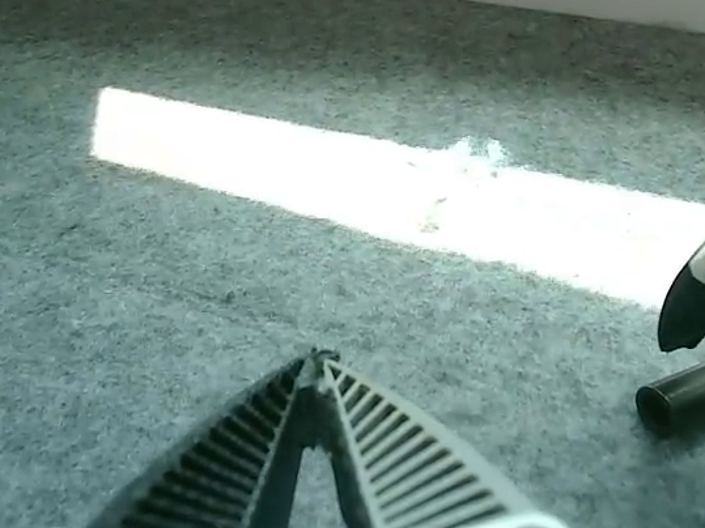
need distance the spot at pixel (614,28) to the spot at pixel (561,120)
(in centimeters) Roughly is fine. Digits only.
12
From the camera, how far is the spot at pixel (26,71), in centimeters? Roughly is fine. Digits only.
37
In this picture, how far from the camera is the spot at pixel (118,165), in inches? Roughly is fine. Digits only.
12
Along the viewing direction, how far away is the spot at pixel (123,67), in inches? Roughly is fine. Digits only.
14
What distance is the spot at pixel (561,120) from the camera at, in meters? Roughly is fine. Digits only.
0.32
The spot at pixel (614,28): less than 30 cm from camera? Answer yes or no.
No.
